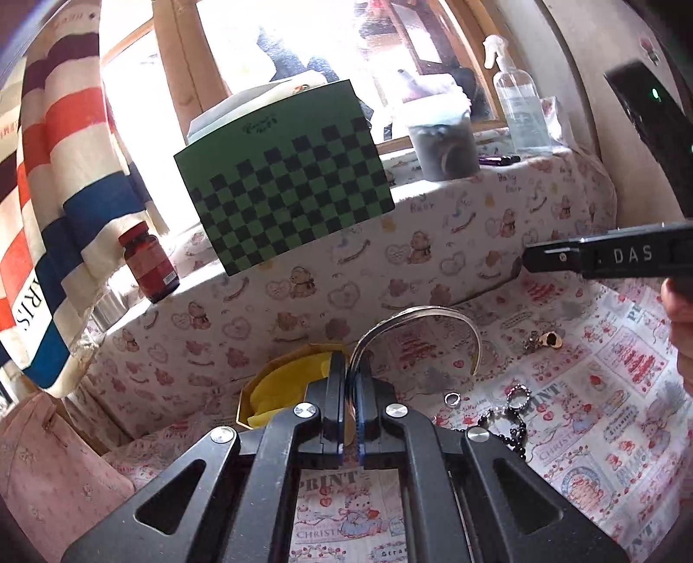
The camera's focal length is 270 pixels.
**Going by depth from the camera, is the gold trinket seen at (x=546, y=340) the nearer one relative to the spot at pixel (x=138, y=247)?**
Yep.

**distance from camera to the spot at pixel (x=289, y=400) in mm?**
Roughly 245 mm.

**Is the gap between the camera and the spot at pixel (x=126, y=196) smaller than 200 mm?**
Nope.

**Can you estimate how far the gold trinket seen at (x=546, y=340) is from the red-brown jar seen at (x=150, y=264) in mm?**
Roughly 454 mm.

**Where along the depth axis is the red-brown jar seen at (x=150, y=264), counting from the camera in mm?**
Roughly 269 mm.

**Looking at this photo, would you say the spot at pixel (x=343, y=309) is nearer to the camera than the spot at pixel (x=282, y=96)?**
Nope.

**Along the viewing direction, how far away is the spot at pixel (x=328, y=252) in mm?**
Roughly 271 mm.

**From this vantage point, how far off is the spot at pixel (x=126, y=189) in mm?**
Roughly 235 mm.

